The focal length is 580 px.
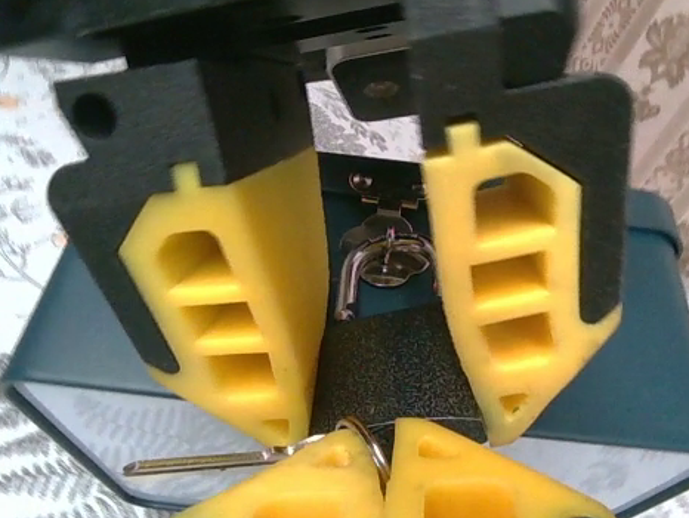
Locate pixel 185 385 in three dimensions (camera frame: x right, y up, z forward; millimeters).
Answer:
(-27, -21, 99)

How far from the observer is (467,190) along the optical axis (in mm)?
73

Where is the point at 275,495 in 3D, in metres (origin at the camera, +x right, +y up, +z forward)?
(-0.008, -0.029, 0.073)

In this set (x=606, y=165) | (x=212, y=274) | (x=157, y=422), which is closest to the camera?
(x=606, y=165)

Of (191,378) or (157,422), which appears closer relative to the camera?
(191,378)

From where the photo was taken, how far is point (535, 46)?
6.1cm

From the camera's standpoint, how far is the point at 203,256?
0.093m

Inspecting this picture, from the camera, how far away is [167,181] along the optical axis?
0.248 feet

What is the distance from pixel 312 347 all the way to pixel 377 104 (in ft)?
0.294

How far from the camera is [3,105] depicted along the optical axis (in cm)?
39.4

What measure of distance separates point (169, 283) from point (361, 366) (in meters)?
0.040

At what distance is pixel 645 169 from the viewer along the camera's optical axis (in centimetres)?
56.5

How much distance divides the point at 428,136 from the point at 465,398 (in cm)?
5.0

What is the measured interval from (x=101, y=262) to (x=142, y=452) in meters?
0.091

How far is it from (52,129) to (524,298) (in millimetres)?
392

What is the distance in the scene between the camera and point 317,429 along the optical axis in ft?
0.341

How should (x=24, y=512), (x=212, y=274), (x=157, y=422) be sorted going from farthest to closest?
(x=24, y=512) > (x=157, y=422) > (x=212, y=274)

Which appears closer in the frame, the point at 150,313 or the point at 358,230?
the point at 150,313

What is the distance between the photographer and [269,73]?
0.095 m

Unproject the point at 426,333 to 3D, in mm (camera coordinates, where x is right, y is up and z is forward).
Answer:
(15, -14, 109)

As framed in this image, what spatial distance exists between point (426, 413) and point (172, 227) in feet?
0.168

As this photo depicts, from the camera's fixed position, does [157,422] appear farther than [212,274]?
Yes

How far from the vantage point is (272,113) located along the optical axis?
95 millimetres
